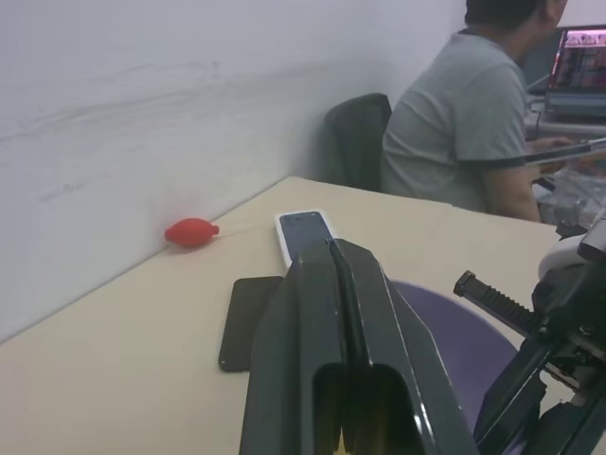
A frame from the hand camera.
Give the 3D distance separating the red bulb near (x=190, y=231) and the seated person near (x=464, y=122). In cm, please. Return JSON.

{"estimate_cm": 62.8}

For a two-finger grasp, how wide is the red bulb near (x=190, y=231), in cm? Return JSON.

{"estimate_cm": 5.2}

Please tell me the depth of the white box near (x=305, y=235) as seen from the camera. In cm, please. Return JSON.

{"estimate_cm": 61.2}

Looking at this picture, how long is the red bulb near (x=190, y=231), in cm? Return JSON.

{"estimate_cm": 8.5}

